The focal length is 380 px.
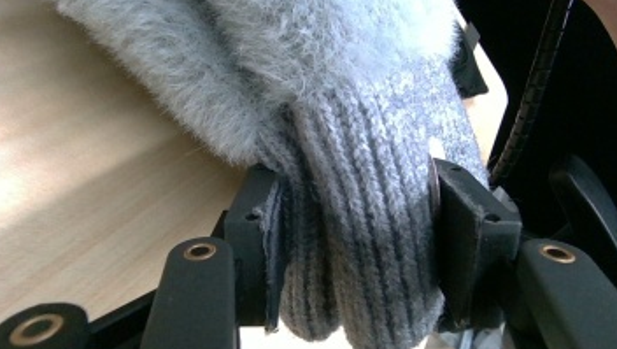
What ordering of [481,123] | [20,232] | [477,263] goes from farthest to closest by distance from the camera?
[481,123]
[20,232]
[477,263]

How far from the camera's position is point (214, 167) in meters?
0.16

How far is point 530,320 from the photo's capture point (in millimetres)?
64

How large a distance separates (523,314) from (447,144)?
0.06 meters

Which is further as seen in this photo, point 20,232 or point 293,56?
point 20,232

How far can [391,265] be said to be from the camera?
3.27 inches

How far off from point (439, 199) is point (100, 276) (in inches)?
4.11

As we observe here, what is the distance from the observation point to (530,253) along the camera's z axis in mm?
65

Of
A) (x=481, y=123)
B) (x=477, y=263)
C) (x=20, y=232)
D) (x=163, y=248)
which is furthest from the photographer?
(x=481, y=123)

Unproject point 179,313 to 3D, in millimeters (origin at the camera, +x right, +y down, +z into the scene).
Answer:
(-18, 19, 53)

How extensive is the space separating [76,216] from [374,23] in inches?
4.20

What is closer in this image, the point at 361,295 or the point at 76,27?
the point at 361,295

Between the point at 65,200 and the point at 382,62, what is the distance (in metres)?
0.11

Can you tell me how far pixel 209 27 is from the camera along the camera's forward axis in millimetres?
87

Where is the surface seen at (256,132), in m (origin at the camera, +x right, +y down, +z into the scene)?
(-0.012, -0.010, 0.090)

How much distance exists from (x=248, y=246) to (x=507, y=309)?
0.05 m

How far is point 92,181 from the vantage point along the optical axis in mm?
128

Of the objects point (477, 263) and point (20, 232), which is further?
point (20, 232)

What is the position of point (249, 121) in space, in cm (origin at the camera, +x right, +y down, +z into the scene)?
(-1.4, -1.2, 8.9)

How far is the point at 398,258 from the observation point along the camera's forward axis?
0.08 meters

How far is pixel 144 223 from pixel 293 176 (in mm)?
72

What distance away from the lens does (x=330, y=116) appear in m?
0.08

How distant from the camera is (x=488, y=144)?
13.33 inches
